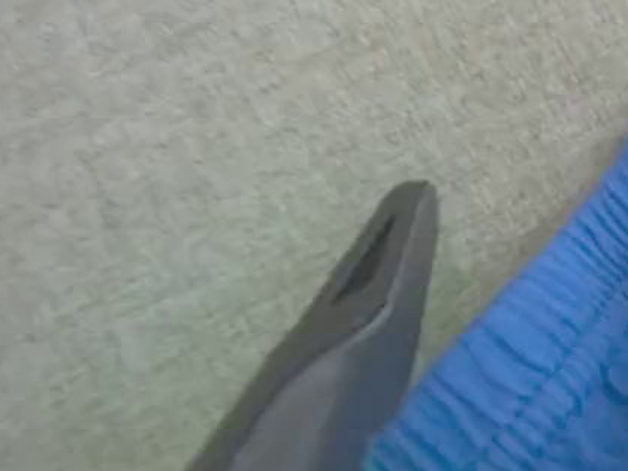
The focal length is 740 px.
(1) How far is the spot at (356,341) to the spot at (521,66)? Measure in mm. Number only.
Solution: 56
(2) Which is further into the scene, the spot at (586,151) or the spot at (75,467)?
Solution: spot at (75,467)
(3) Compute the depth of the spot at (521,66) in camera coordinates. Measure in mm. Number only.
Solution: 113
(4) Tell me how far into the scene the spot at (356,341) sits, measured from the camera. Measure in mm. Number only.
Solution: 83
